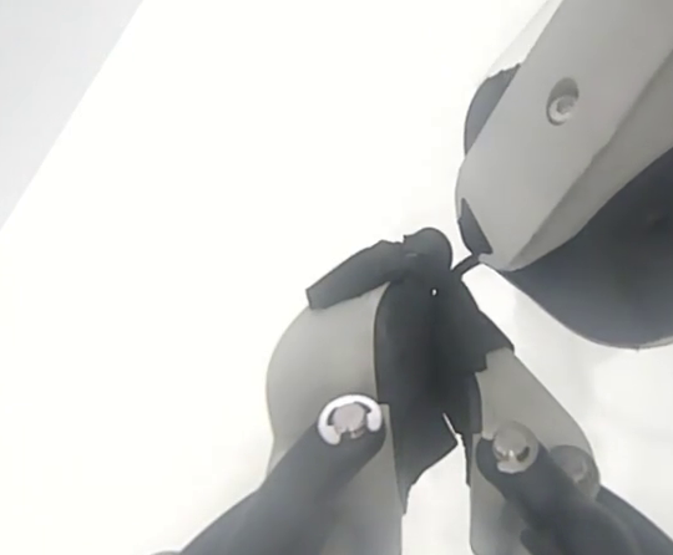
What depth does the camera see the table at (147, 172) at? No need to be exact. Don't use digits. thirty-six centimetres
The spot at pixel (338, 381) is further than the spot at pixel (502, 107) by how much? No need to be exact. Don't use digits. three centimetres
Between the table at (147, 172) and the spot at pixel (25, 218), how far is it? No need to be exact. Don't use digits. nine centimetres
Depth to the spot at pixel (25, 218), please. No need to be exact. Don't use digits. thirty-nine centimetres
How much farther than the spot at pixel (449, 383) is the spot at pixel (505, 18) from the camera? No need to be exact. Don't use digits. seventeen centimetres
